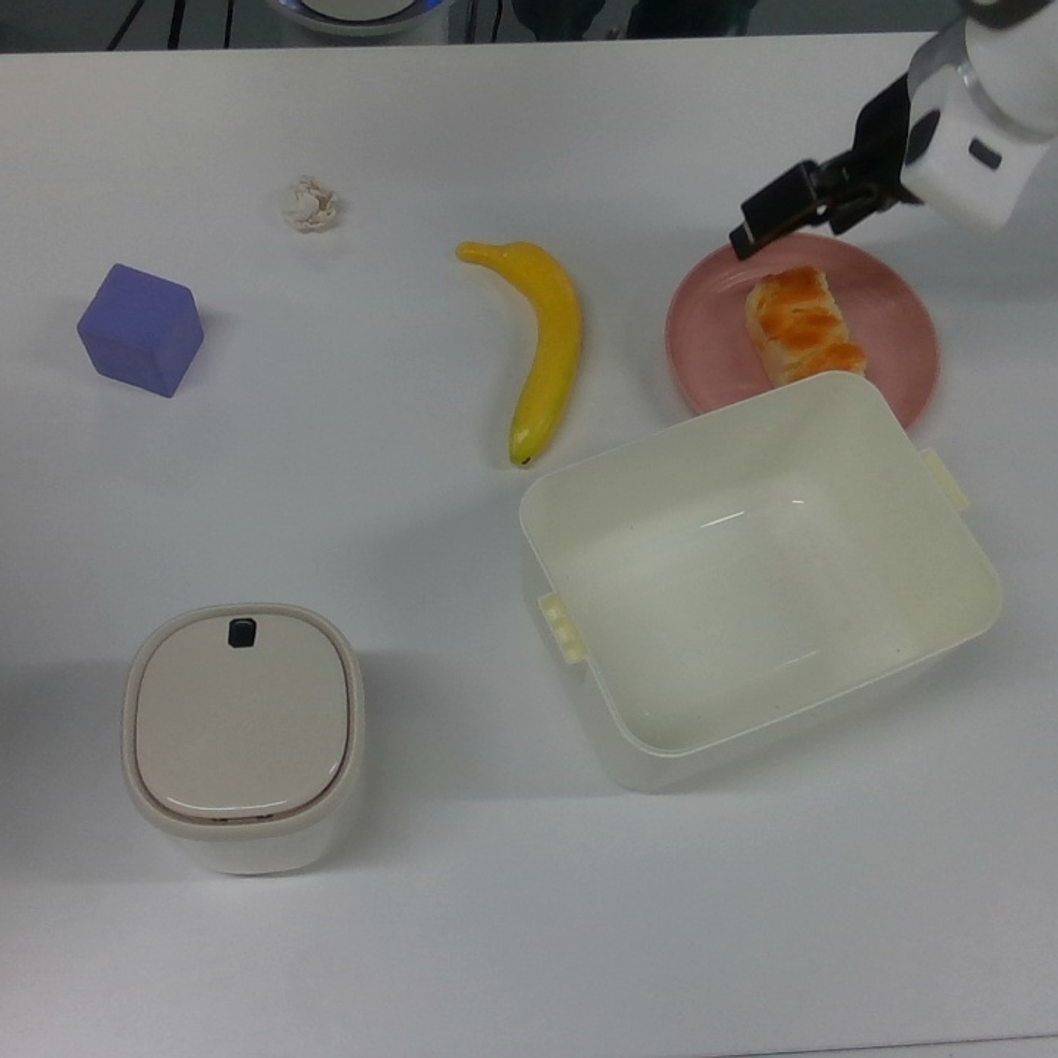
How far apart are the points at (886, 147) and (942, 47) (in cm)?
6.7
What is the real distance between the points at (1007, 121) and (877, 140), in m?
0.086
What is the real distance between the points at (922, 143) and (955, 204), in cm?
3.9
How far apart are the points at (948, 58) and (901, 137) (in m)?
0.057
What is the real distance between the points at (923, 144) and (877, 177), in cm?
7.4
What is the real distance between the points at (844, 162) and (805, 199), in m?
0.036
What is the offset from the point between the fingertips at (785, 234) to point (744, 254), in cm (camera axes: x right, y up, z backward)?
-3.5, -2.1, 2.9
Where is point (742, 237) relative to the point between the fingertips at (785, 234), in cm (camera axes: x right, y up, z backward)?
-3.9, -1.1, 4.2
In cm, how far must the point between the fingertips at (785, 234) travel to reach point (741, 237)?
5.9
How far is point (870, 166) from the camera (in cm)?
80.8
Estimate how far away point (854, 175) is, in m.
0.819
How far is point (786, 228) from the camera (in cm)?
86.2
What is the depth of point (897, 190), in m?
0.808
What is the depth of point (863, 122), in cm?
81.1
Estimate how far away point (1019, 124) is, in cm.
72.6
